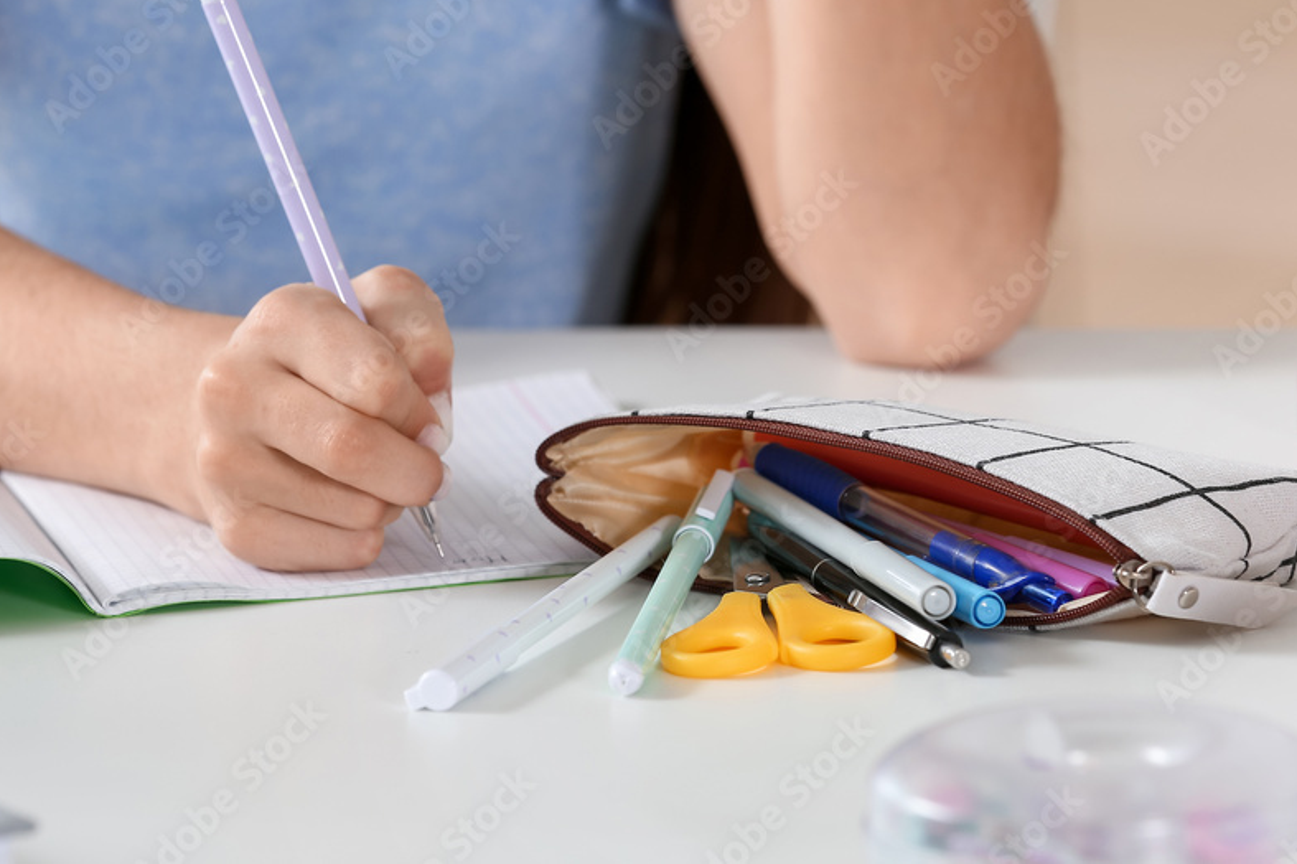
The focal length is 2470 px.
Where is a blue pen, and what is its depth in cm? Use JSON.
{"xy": [905, 526], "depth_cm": 58.5}
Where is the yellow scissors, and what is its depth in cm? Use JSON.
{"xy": [790, 635], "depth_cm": 55.3}
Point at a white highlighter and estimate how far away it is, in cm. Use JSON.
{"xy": [539, 619], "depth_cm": 55.4}
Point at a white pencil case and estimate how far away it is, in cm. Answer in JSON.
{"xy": [984, 485], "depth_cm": 56.6}
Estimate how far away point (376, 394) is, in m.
0.593
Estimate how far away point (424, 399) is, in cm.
60.5
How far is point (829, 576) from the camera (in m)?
0.574
